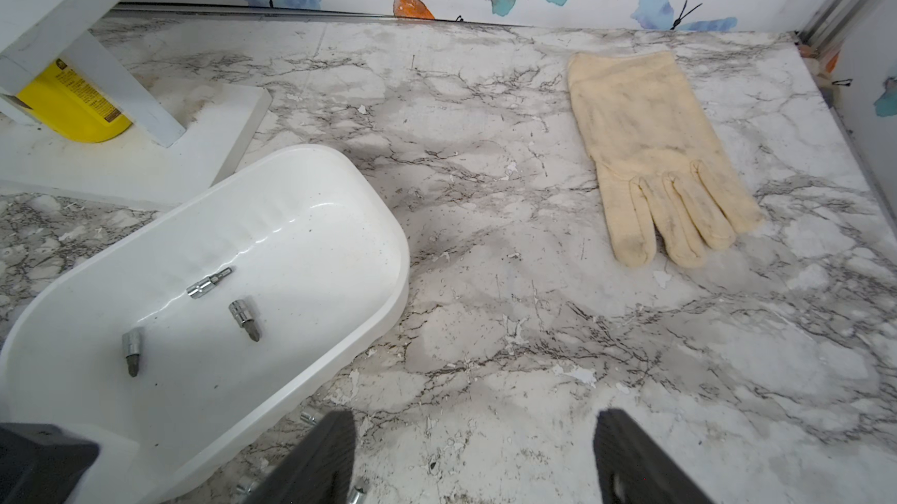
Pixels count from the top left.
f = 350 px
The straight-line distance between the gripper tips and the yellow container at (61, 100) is 0.45 m.
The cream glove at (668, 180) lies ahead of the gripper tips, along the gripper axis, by 0.25 m.
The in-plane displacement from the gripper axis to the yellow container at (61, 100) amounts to 0.36 m left and 0.05 m up.
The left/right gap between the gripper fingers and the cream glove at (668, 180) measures 0.19 m right.
